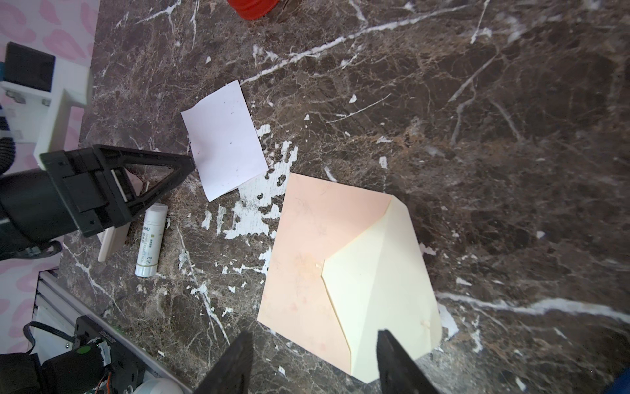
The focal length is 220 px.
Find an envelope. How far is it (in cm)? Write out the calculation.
Pixel: (348, 283)
Edges: (339, 369), (379, 192)
Apparent size = √((379 - 339)² + (369 - 192)²) = 181 px
Real size ≈ 16.1 cm
Distance from the camera = focal length · real size / apparent size = 220 · 16.1 / 181 = 19.6 cm
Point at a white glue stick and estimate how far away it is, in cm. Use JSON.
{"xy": [156, 212], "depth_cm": 31.2}
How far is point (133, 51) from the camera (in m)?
0.40
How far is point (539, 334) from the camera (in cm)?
15.4
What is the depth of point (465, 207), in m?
0.18
